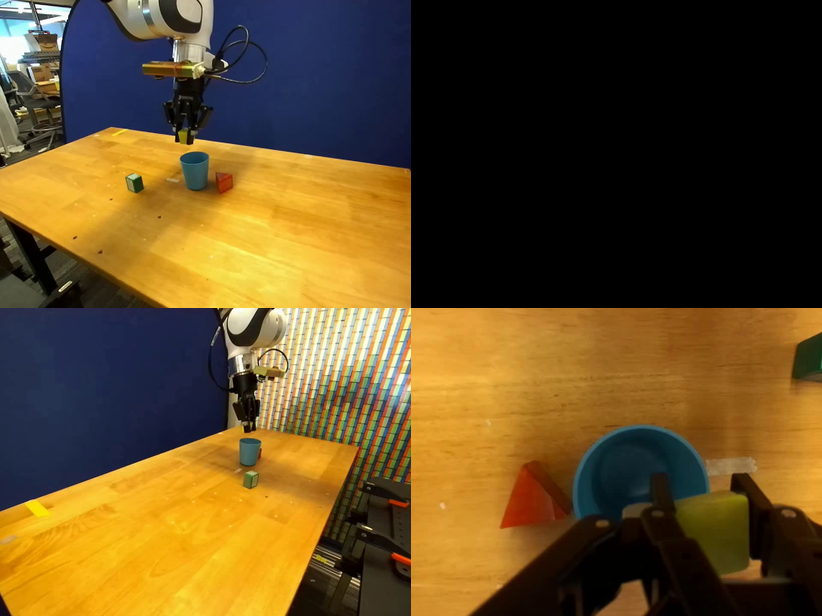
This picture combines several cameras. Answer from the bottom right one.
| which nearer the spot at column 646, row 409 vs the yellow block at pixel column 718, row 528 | the yellow block at pixel column 718, row 528 |
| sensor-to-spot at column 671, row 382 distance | 0.293 metres |
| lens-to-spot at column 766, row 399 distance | 0.292 metres |
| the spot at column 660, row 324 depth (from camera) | 0.290 metres |
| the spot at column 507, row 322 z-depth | 0.294 metres |
